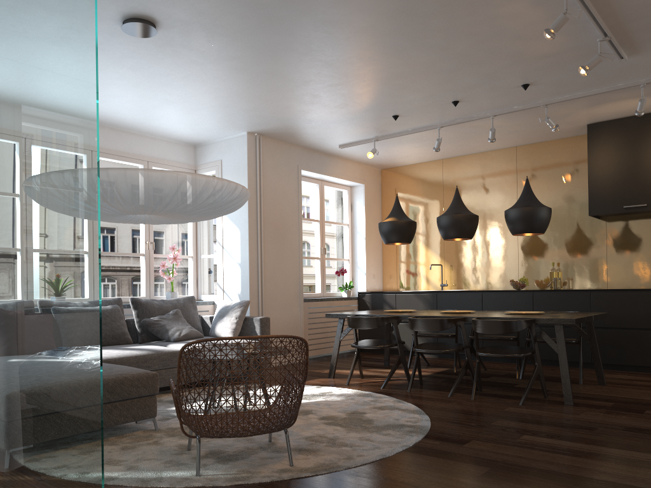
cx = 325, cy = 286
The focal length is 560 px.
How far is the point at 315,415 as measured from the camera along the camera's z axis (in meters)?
4.12

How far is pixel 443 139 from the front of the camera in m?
7.05

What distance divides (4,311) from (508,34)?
3767 mm

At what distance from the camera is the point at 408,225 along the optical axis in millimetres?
5871

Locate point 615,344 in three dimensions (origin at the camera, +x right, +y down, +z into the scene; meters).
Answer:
(3.13, 0.63, 6.08)

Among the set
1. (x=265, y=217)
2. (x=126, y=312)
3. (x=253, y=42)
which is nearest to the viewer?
(x=253, y=42)

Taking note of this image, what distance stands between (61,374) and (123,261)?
53.1 m

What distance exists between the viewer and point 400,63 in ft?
15.2

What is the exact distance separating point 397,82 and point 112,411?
3.62m

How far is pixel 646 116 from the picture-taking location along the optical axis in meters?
6.08

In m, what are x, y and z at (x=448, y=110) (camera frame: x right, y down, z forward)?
(1.29, -1.84, 5.90)

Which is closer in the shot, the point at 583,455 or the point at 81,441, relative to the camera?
the point at 81,441

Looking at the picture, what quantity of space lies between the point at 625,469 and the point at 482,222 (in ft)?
17.2

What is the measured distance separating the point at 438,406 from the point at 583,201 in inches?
155

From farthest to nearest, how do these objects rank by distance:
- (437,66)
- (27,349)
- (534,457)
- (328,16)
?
(437,66) > (328,16) > (534,457) > (27,349)

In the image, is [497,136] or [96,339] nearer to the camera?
[96,339]

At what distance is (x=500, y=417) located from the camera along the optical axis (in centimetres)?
402

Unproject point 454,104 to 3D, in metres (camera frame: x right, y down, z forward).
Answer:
(1.29, -1.81, 5.61)

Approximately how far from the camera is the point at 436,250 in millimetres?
8192

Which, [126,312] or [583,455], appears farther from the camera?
[126,312]

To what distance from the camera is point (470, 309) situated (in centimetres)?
712

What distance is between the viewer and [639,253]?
6.55m

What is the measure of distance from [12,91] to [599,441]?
3643mm
